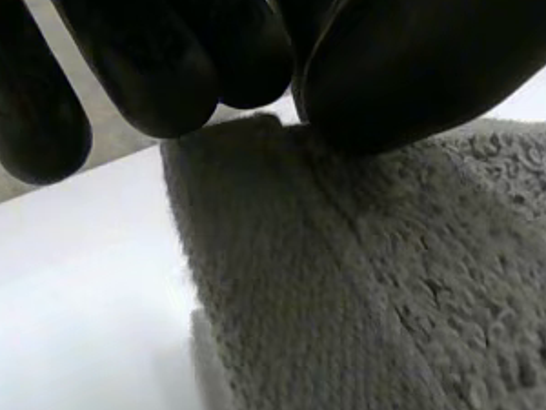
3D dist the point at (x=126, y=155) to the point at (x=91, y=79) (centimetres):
6.2
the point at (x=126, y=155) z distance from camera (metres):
0.536
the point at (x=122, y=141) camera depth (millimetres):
542
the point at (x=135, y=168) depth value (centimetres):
50.7
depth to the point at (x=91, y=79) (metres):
0.518
